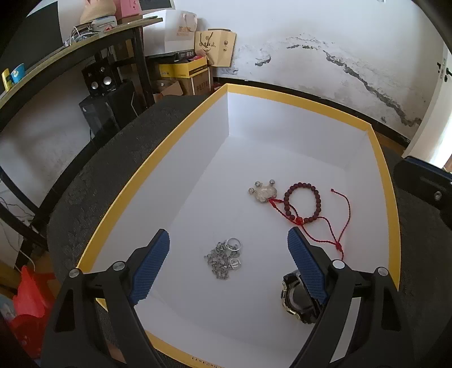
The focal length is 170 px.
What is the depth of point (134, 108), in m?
0.858
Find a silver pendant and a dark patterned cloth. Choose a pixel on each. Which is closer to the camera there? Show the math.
Silver pendant: pixel (262, 193), depth: about 24.2 cm
Dark patterned cloth: pixel (171, 110), depth: about 41.0 cm
Comparison: 24.2 < 41.0
Closer: silver pendant
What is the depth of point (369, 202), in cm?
16.2
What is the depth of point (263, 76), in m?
1.309
